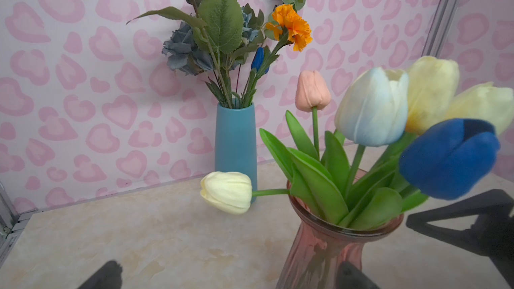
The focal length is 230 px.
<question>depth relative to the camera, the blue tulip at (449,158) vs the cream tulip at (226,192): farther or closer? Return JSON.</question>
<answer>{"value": "closer"}</answer>
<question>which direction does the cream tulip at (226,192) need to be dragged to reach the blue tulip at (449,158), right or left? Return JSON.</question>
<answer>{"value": "right"}</answer>
